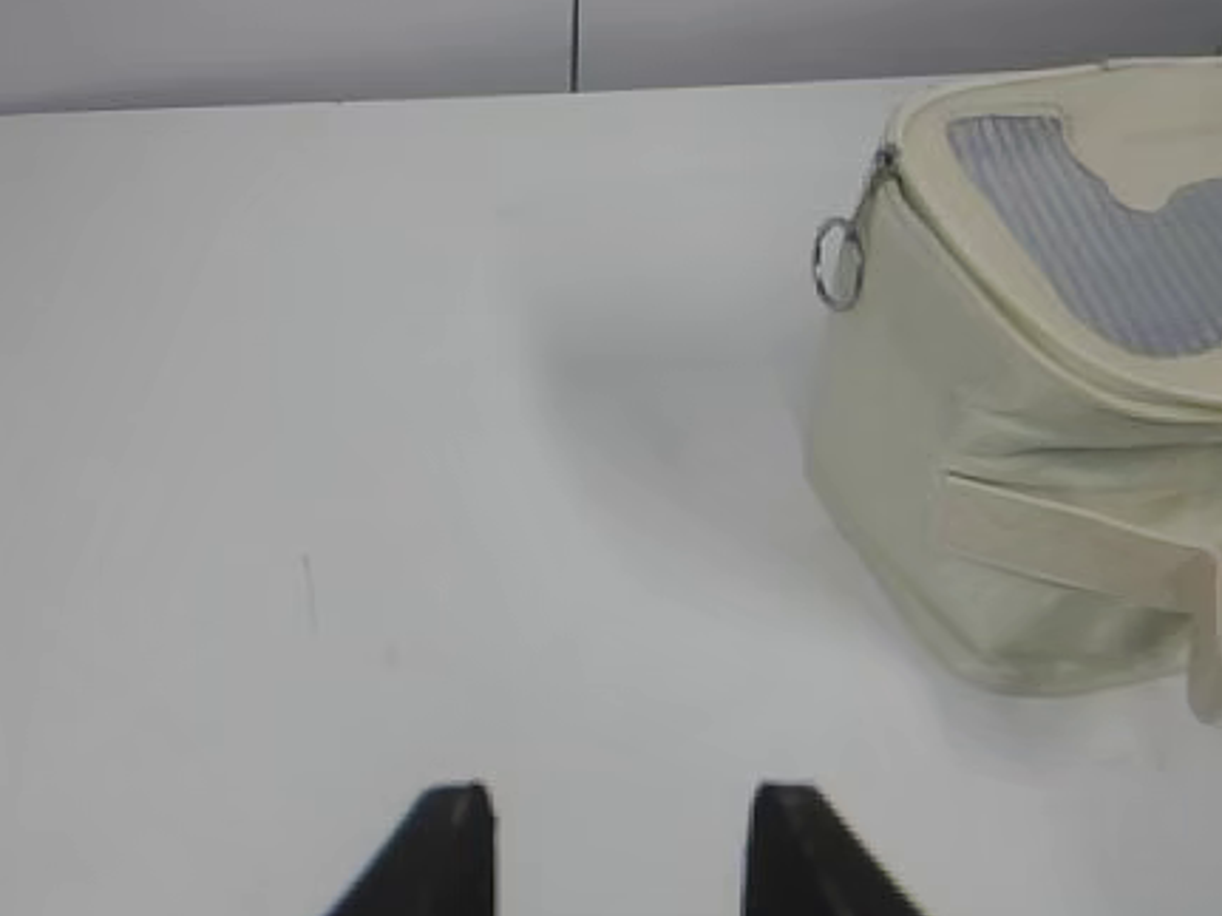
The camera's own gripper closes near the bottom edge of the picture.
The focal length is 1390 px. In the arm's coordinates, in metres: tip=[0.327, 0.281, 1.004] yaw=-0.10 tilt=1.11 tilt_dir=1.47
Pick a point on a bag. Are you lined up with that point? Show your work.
Bag: pixel (1098, 472)
Where the gripper would land if lowered vertically: below the picture
Offset right in the picture ≈ 0.132 m
Offset up in the picture ≈ 0.203 m
Picture right, in the arm's axes = (cos(yaw), sin(yaw)) = (cos(-0.10), sin(-0.10)) = (0.995, -0.100)
Picture up, in the arm's axes = (-sin(yaw), cos(yaw)) = (0.100, 0.995)
Move = offset right × picture right + offset up × picture up = 0.132 × (0.995, -0.100) + 0.203 × (0.100, 0.995) = (0.152, 0.189) m
New position = tip + move = (0.327, 0.281) + (0.152, 0.189) = (0.479, 0.470) m
Distance to move = √(0.152² + 0.189²) = 0.243 m
Lined up (within 0.02 m)? 0.243 ≥ 0.02, so no
